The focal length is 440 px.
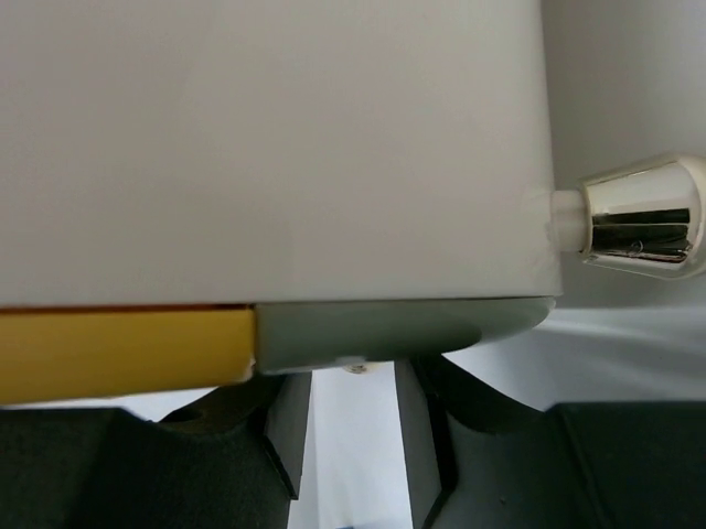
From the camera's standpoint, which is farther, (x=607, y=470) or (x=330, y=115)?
(x=330, y=115)

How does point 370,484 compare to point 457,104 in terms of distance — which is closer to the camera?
point 457,104

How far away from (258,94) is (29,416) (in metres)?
0.049

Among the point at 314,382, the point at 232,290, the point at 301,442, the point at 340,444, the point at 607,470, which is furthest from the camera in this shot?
the point at 314,382

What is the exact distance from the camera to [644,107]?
0.347 ft

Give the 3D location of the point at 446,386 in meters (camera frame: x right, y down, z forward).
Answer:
(0.017, 0.024, 0.089)

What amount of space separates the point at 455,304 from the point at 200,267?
0.042 metres

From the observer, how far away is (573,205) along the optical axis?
0.087 m

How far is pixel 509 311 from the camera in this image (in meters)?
0.081

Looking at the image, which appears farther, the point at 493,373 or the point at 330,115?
the point at 493,373

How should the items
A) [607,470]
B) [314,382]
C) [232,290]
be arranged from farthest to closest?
[314,382], [232,290], [607,470]

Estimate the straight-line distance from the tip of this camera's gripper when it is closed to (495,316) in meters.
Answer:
0.075

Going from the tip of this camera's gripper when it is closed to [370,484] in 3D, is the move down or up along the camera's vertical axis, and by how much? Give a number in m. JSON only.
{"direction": "down", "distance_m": 0.165}

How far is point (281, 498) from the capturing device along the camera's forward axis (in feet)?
0.285

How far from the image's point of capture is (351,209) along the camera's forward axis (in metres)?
0.068

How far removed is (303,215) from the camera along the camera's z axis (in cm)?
6.5

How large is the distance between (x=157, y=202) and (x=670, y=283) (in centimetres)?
11.1

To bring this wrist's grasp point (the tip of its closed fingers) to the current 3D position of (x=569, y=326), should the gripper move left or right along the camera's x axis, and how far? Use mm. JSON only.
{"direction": "right", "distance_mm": 68}

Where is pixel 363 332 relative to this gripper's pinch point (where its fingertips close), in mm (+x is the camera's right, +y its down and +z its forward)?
(3, -11, -78)

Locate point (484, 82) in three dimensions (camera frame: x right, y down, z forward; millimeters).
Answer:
(22, -34, 77)

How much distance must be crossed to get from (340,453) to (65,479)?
0.514 m

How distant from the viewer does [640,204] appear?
84mm

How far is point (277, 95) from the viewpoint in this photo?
6.4 cm

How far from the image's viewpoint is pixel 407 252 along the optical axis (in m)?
0.071

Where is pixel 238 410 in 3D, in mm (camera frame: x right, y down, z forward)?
(-21, 25, 76)

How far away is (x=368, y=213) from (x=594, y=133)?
87 mm

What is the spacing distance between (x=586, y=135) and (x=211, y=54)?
0.106 meters
